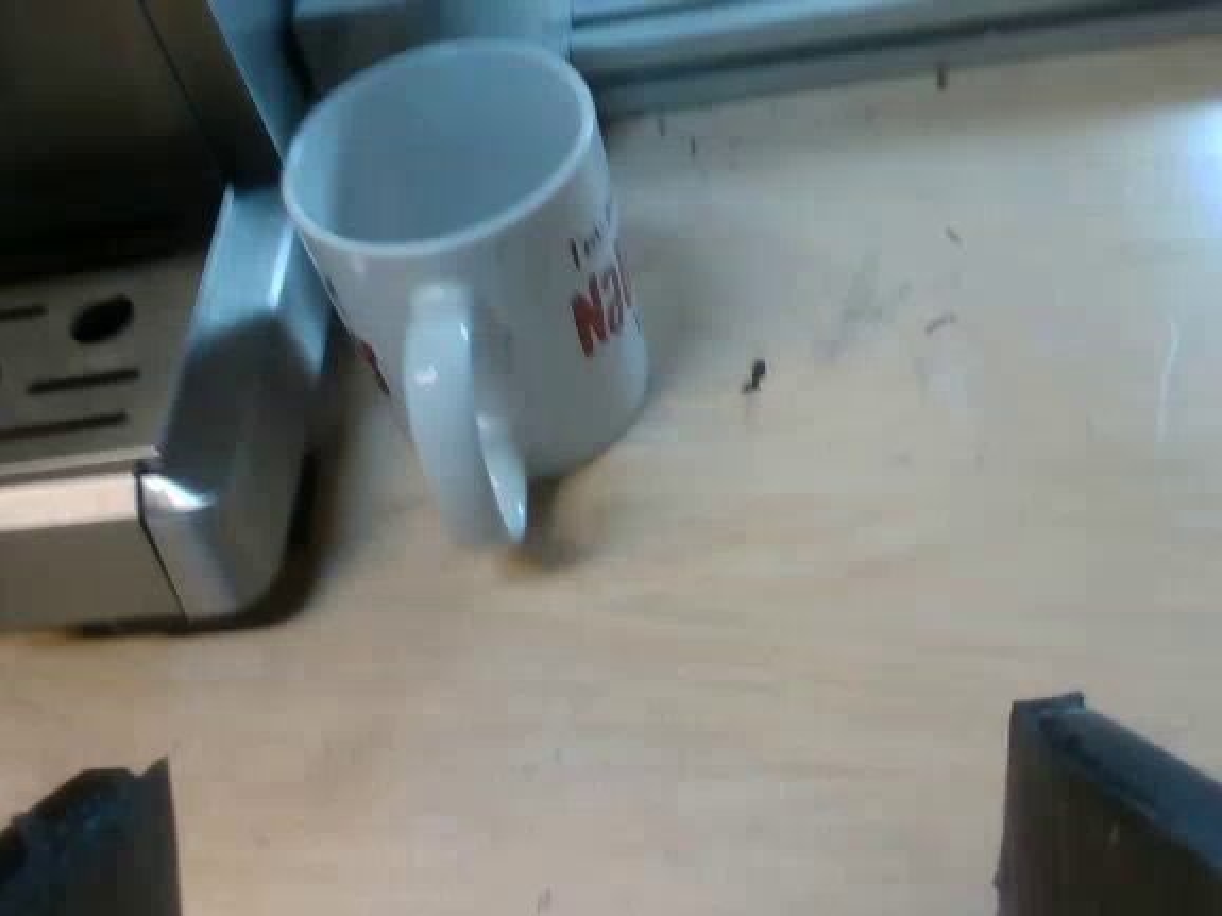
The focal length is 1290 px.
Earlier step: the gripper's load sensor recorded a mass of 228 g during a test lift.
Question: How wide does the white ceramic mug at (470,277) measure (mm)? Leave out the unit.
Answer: 77

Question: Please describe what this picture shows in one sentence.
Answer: The picture shows a white mug with printed lettering standing on a light wooden surface beside a metallic appliance with a slotted tray, with two dark gripper fingers visible at the lower corners.

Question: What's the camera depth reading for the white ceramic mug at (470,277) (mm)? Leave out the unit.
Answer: 310

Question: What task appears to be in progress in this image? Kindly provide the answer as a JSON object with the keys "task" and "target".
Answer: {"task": "approaching an object, possibly to grasp it", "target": "mug"}

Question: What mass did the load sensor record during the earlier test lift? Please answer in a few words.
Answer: It recorded 228 g.

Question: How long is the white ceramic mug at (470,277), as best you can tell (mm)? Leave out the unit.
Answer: 121

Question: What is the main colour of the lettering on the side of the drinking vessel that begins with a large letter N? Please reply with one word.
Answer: Red

